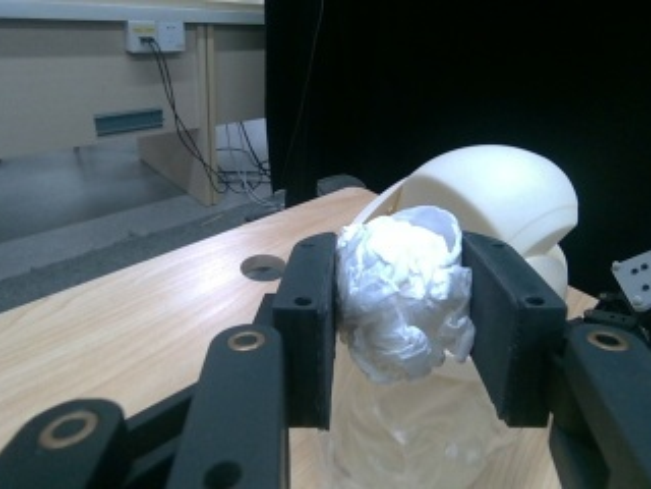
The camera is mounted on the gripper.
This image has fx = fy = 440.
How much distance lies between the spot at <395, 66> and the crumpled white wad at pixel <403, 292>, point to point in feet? About 4.5 feet, straight-line.
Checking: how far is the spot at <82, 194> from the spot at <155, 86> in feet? roughly 2.1 feet
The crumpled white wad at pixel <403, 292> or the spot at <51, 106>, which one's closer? Going with the crumpled white wad at pixel <403, 292>.
